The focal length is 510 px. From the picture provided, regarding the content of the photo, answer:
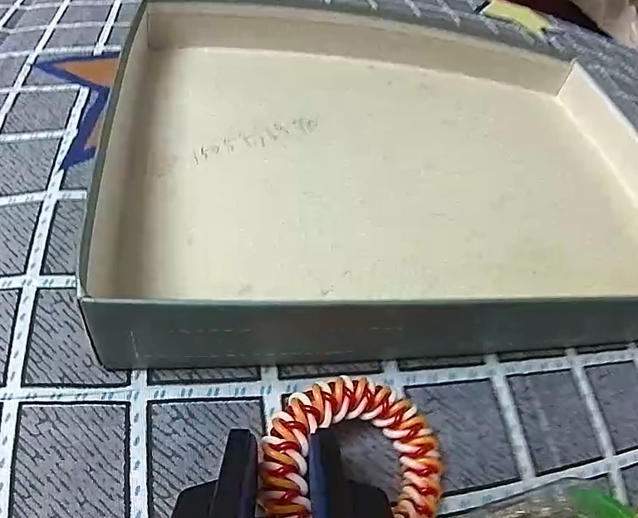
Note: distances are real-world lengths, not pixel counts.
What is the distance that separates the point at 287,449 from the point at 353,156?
0.470ft

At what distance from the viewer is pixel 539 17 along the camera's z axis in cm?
48.4

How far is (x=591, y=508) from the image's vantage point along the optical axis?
0.123m

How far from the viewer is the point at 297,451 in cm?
12.0

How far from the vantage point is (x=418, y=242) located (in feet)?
0.652

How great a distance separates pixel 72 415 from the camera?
0.129 meters

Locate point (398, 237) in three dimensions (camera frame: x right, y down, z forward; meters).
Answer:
(0.031, -0.009, 0.198)

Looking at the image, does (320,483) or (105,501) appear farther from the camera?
(105,501)

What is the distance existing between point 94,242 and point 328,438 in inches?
3.28

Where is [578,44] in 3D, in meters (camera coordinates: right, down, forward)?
(0.280, -0.236, 0.468)

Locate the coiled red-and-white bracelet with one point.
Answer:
(353,450)

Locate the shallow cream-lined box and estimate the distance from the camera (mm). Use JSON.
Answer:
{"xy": [411, 327], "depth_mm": 146}

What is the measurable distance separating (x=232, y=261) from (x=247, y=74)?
5.17 inches

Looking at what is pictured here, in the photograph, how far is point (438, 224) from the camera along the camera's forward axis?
0.208 metres

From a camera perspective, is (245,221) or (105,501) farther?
(245,221)

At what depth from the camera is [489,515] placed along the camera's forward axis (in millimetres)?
124

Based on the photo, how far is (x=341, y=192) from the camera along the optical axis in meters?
0.208

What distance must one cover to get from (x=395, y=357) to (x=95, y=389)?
93mm

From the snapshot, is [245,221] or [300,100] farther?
[300,100]
